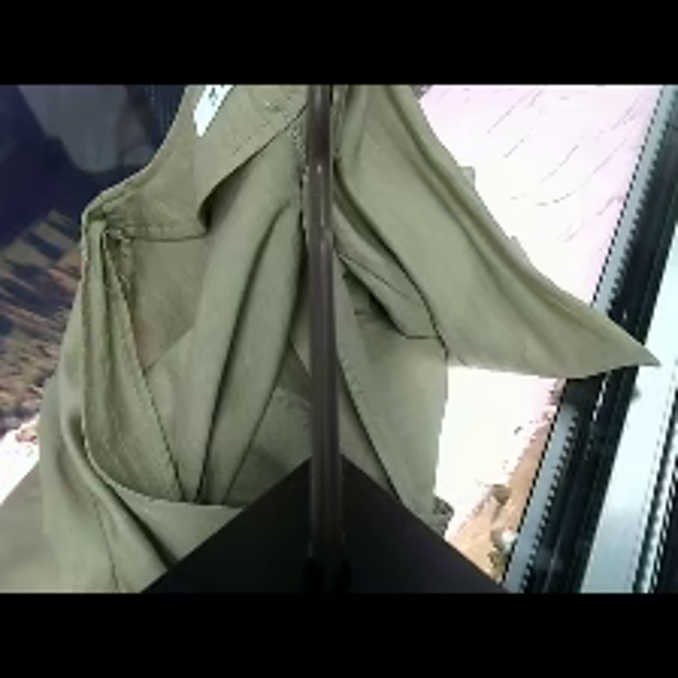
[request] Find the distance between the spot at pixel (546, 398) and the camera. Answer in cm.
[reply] 48 cm
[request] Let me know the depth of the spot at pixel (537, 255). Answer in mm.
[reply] 547 mm
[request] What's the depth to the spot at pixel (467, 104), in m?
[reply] 0.63 m
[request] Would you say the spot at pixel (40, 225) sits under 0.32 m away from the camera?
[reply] nope
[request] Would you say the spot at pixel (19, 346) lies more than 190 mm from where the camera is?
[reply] yep
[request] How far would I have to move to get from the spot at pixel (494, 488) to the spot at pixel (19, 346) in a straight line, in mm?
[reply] 300 mm
